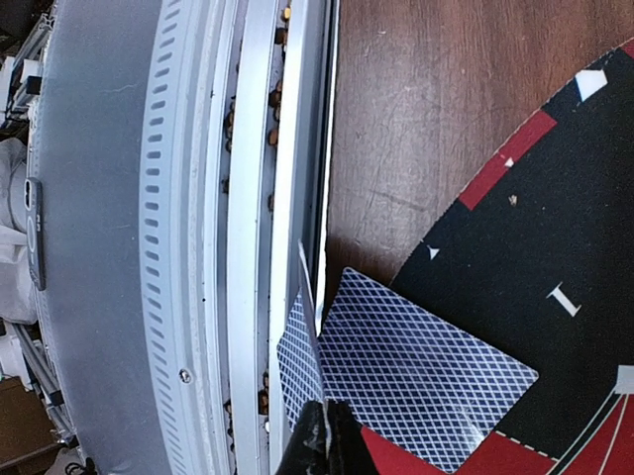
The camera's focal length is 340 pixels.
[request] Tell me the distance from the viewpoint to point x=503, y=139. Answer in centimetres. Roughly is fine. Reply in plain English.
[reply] Point x=503, y=139 lies at roughly 10 centimetres from the camera.
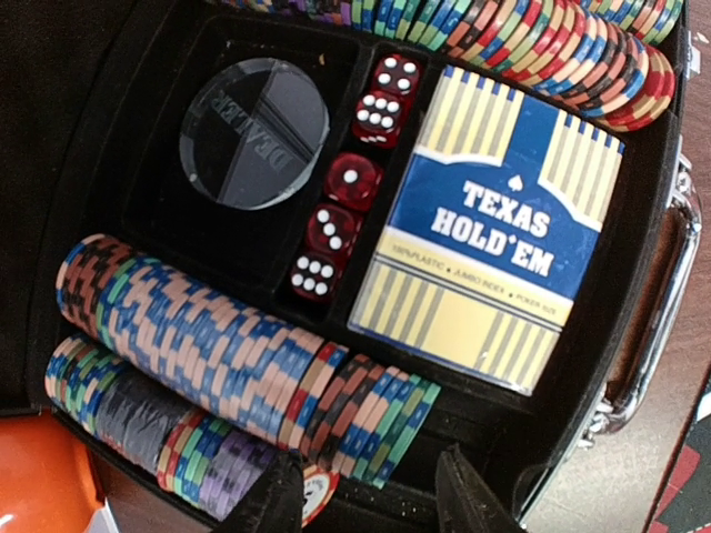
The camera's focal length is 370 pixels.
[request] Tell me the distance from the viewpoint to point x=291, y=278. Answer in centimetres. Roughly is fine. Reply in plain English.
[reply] Point x=291, y=278 lies at roughly 12 centimetres from the camera.
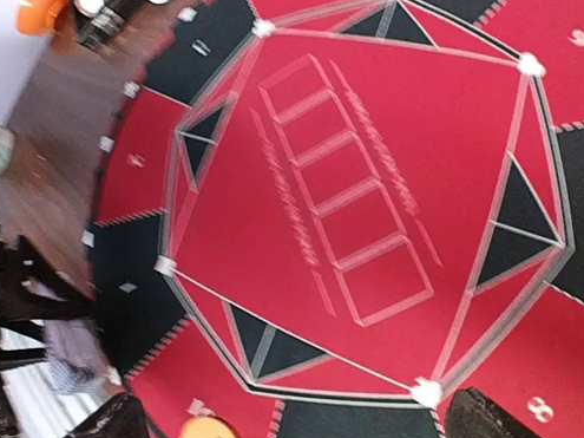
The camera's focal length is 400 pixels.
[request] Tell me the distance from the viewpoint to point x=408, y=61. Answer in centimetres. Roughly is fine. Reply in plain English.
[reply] Point x=408, y=61 lies at roughly 24 centimetres from the camera.
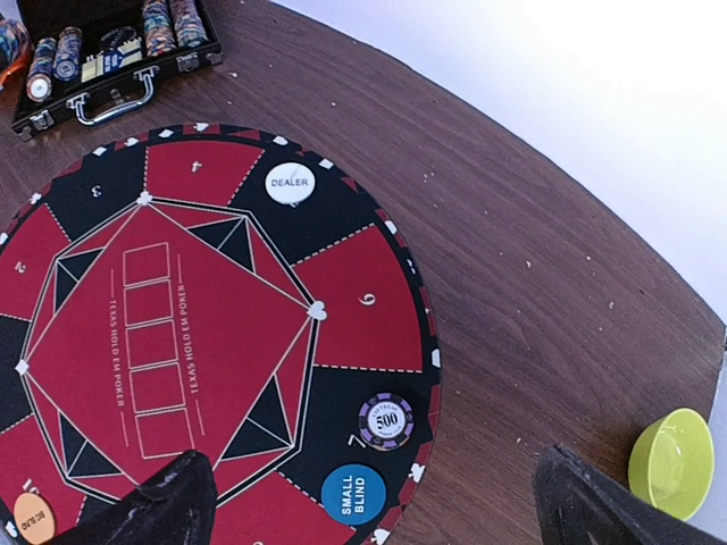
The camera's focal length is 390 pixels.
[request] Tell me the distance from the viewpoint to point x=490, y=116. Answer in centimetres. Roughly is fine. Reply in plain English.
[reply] Point x=490, y=116 lies at roughly 46 centimetres from the camera.
